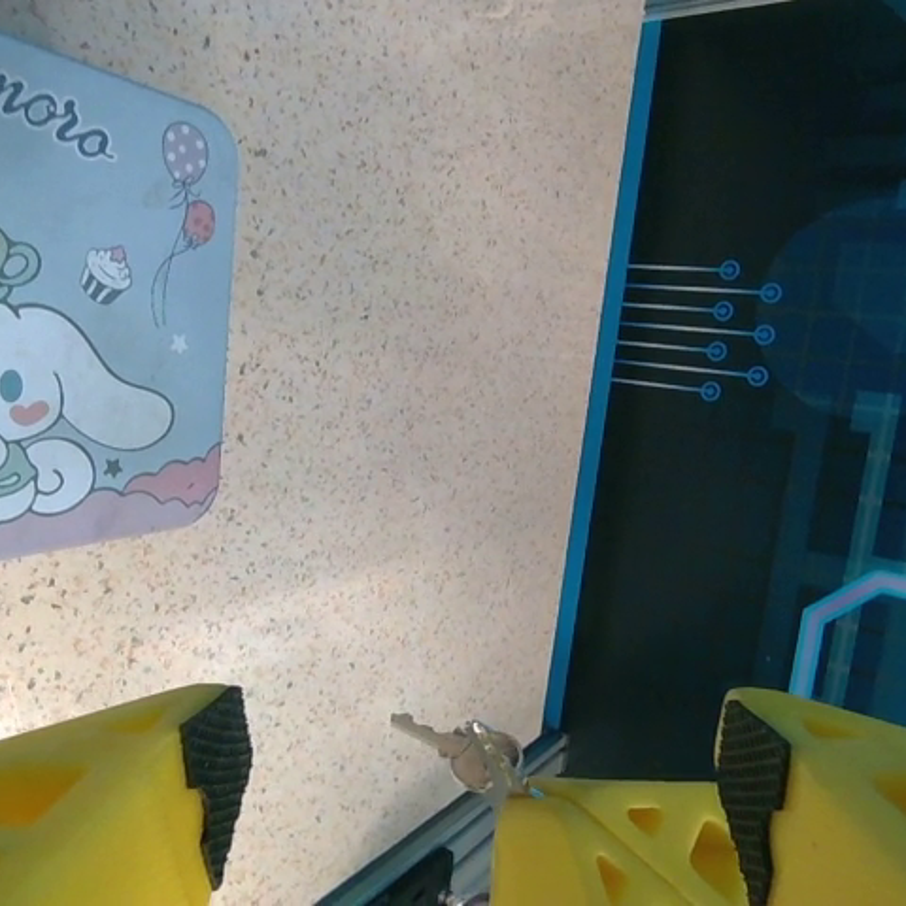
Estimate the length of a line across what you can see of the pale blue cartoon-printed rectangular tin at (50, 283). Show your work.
True span ≈ 12.6 cm
Edges: (50, 55), (50, 548)
Span in the image = 548 - 55 = 493 px
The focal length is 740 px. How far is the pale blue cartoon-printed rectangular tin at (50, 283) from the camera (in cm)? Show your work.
Depth = focal length * true span / span in the image = 740 * 12.6 / 493 = 18.9 cm
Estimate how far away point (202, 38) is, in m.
0.294
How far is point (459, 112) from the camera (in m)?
0.442
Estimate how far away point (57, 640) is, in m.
0.284
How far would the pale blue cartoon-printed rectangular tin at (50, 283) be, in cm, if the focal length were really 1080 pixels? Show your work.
Depth = focal length * true span / span in the image = 1080 * 12.6 / 493 = 27.6 cm
